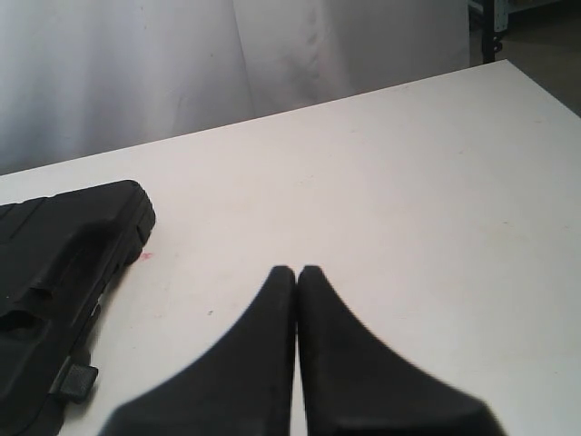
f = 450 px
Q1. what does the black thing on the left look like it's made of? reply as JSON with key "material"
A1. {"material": "plastic"}

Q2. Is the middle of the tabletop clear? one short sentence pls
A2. Yes, the middle of the tabletop has no objects sitting on it.

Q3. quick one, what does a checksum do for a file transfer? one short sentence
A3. It lets you check whether the data was changed or corrupted along the way.

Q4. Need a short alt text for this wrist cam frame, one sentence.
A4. A mostly bare white work surface with a bulky black object at its left edge and dark gripper parts in the foreground.

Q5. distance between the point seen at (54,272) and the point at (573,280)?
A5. 41.8 cm

